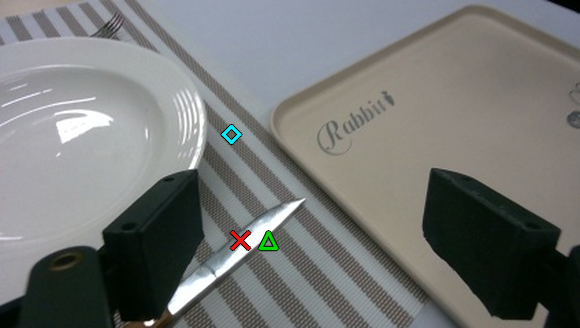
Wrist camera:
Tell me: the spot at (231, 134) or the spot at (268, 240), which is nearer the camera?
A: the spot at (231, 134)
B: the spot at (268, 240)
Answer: B
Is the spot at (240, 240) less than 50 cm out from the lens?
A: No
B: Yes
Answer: B
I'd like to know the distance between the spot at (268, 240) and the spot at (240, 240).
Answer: 1.9 cm
